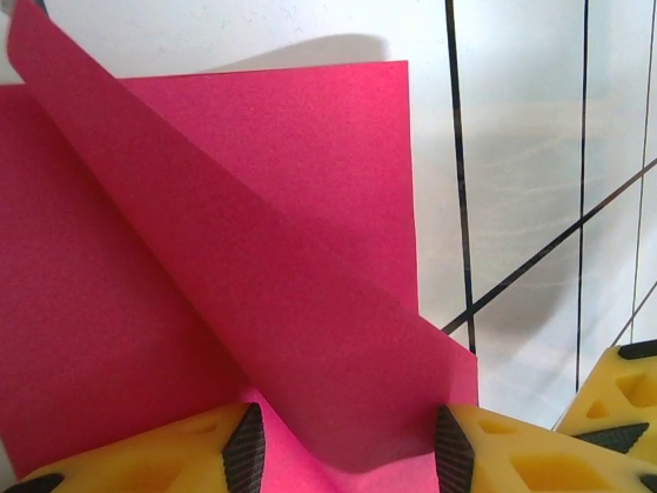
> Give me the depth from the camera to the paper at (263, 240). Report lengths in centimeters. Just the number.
7.2
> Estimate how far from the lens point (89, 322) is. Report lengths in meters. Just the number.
0.073
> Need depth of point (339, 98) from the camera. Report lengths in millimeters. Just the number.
101
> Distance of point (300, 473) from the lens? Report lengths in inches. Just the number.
4.3
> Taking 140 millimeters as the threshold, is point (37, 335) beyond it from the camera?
no
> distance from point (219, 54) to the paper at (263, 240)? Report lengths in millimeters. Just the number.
35
